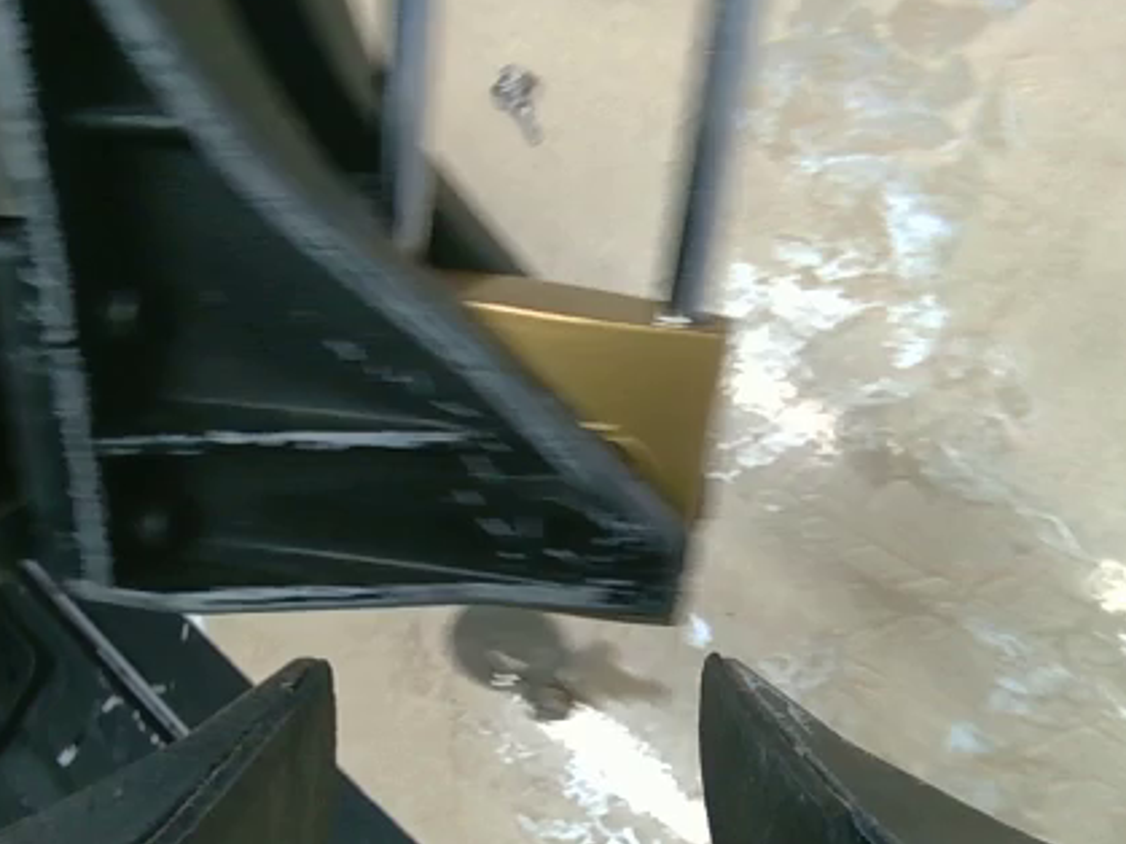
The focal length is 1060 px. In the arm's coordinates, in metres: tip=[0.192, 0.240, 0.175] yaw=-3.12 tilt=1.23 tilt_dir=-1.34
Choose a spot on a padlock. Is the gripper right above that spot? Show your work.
Padlock: at (635, 364)
Where the gripper would land: (818, 771)
Gap right in the image ≈ 0.026 m, after correcting for the viewing angle (in raw pixels, the point is left of the landing spot)
Gap up in the image ≈ 0.038 m
Image right, in the arm's axes = (cos(yaw), sin(yaw)) = (cos(-3.12), sin(-3.12)) = (-1.000, -0.022)
Image up, in the arm's axes = (-sin(yaw), cos(yaw)) = (0.022, -1.000)
Move = gap right × image right + gap up × image up = 0.026 × (-1.000, -0.022) + 0.038 × (0.022, -1.000) = (-0.025, -0.039) m
Goal = tip + move = (0.192, 0.240) + (-0.025, -0.039) = (0.167, 0.201) m
Length of the move = √((-0.025)² + (-0.039)²) = 0.046 m
Lined up (within 0.02 m)? 0.046 ≥ 0.02, so no
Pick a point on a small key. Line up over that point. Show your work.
Small key: at (514, 92)
Where the gripper would land: (818, 771)
Gap right in the image ≈ -0.087 m
Gap up in the image ≈ 0.246 m
Image right, in the arm's axes = (cos(yaw), sin(yaw)) = (cos(-3.12), sin(-3.12)) = (-1.000, -0.022)
Image up, in the arm's axes = (-sin(yaw), cos(yaw)) = (0.022, -1.000)
Move = gap right × image right + gap up × image up = -0.087 × (-1.000, -0.022) + 0.246 × (0.022, -1.000) = (0.092, -0.244) m
Goal = tip + move = (0.192, 0.240) + (0.092, -0.244) = (0.284, -0.004) m
Length of the move = √(0.092² + (-0.244)²) = 0.261 m
Already lined up (within 0.02 m)? 0.261 ≥ 0.02, so no
